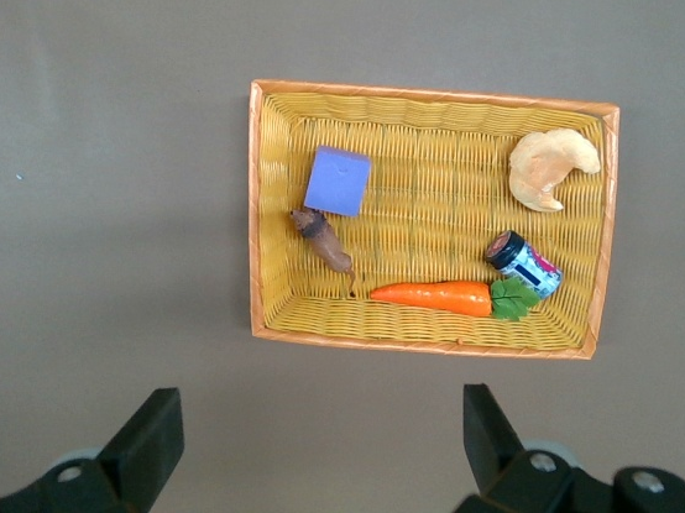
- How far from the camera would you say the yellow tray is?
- About 0.541 m
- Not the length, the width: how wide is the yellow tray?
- About 0.391 m
